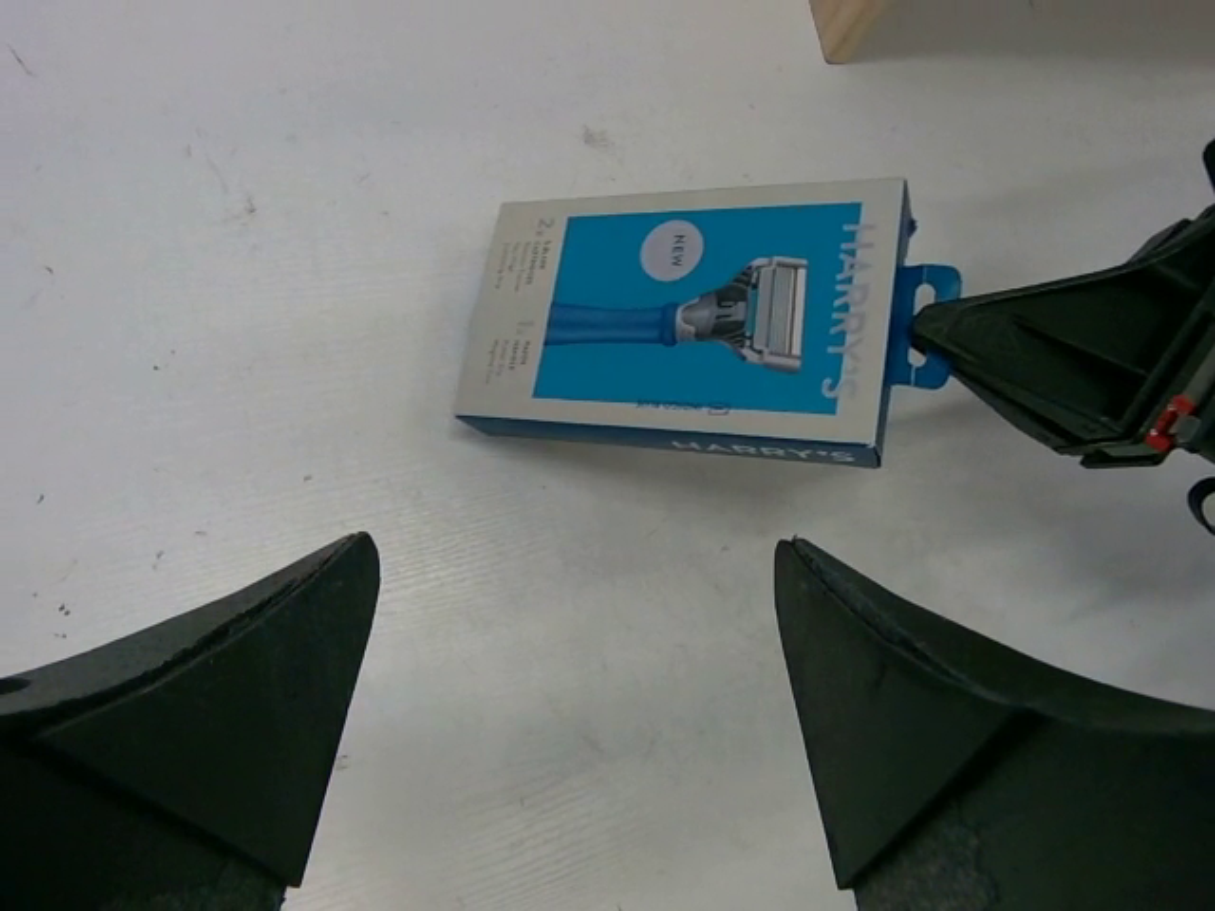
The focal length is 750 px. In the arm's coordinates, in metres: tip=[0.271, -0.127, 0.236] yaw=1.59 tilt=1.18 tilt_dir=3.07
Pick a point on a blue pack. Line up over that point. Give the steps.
Blue pack: at (707, 321)
Spot straight below the gripper: (495, 625)
Offset right in the image: about 0.073 m
Offset up in the image: about 0.118 m
Image right, in the arm's axes = (cos(yaw), sin(yaw)) = (cos(1.59), sin(1.59)) = (-0.019, 1.000)
Image up, in the arm's axes = (-sin(yaw), cos(yaw)) = (-1.000, -0.019)
Move = offset right * image right + offset up * image up = 0.073 * (-0.019, 1.000) + 0.118 * (-1.000, -0.019) = (-0.119, 0.071) m
New position = tip + move = (0.271, -0.127) + (-0.119, 0.071) = (0.152, -0.056) m
Distance to move = sqrt((-0.119)^2 + 0.071^2) = 0.139 m
Already lined up (within 0.02 m)? 0.139 >= 0.02, so no
